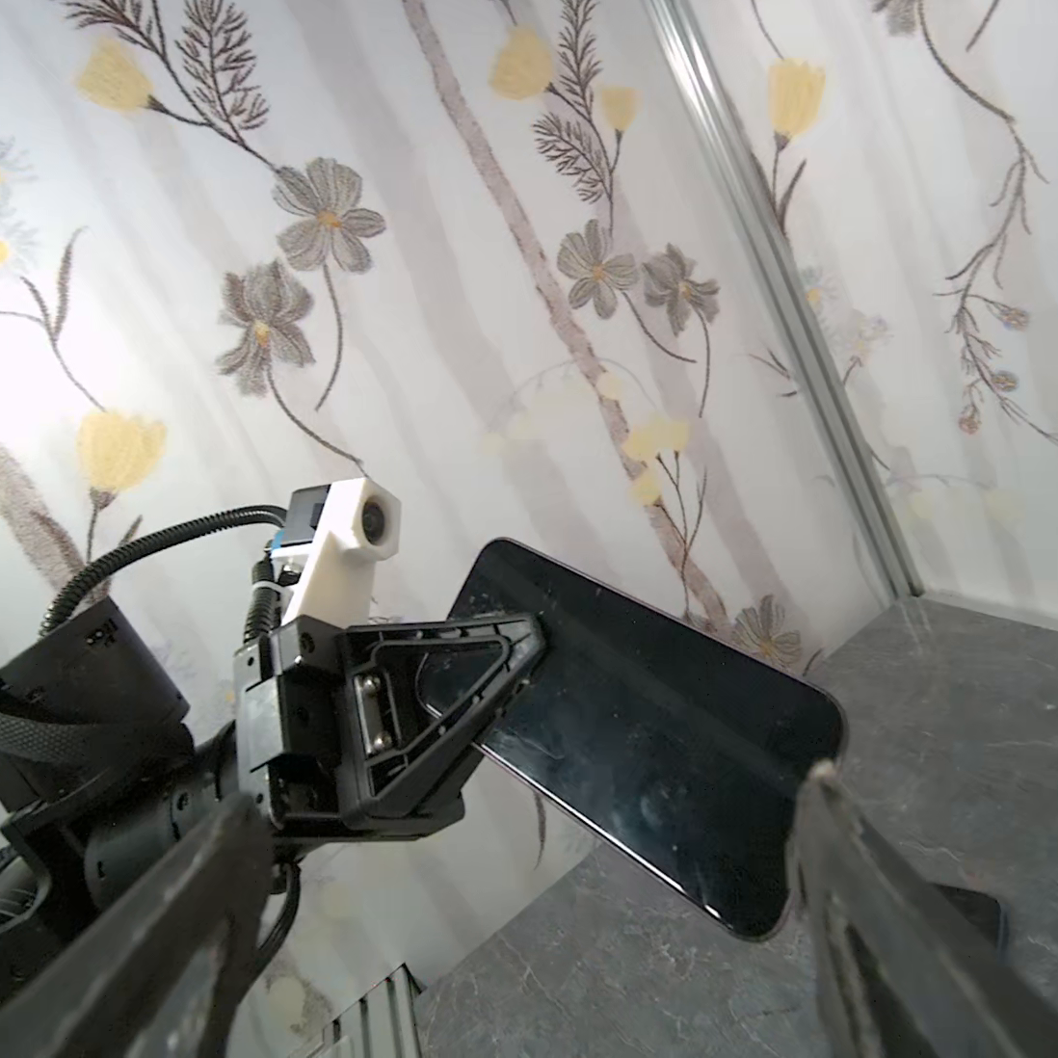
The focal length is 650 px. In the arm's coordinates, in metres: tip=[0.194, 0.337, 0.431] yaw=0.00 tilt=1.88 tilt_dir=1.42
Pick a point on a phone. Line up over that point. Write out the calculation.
Phone: at (659, 730)
Where the gripper would land: below the image
Offset right in the image ≈ 0.019 m
Offset up in the image ≈ 0.116 m
Image right, in the arm's axes = (cos(yaw), sin(yaw)) = (cos(0.00), sin(0.00)) = (1.000, 0.000)
Image up, in the arm's axes = (-sin(yaw), cos(yaw)) = (0.000, 1.000)
Move = offset right × image right + offset up × image up = 0.019 × (1.000, 0.000) + 0.116 × (0.000, 1.000) = (0.019, 0.116) m
New position = tip + move = (0.194, 0.337) + (0.019, 0.116) = (0.213, 0.453) m
Distance to move = √(0.019² + 0.116²) = 0.118 m
Lined up before the move (within 0.02 m)? 0.118 ≥ 0.02, so no
